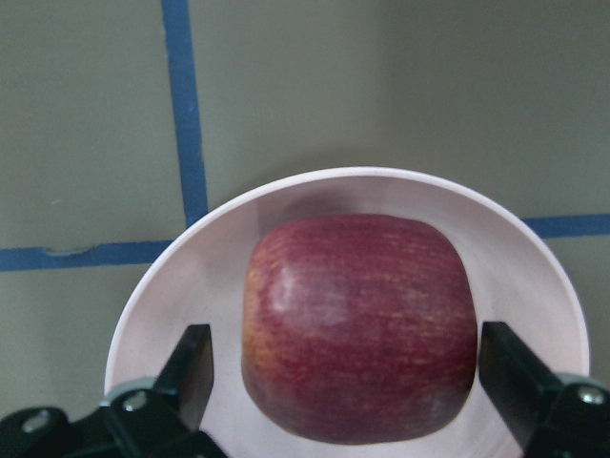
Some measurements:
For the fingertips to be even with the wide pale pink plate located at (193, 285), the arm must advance 2.0 centimetres.
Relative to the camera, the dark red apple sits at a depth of 11.6 centimetres.
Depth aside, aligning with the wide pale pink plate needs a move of 5.9 centimetres to the left and 1.1 centimetres up.
